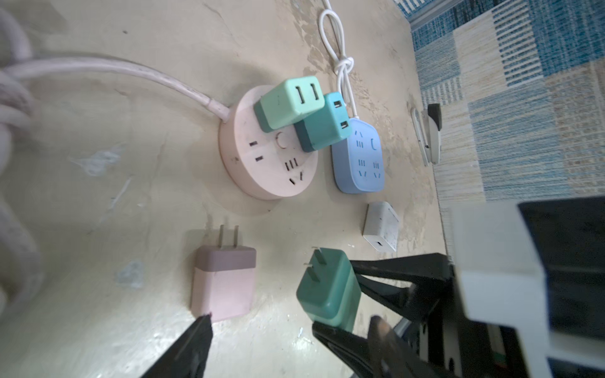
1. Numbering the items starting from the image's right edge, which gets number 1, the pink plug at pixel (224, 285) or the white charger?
the white charger
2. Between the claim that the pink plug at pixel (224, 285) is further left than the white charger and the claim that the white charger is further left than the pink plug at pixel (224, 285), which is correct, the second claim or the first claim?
the first claim
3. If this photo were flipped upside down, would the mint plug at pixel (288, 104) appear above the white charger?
no
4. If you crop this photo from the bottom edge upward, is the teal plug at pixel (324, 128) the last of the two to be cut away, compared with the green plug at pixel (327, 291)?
yes
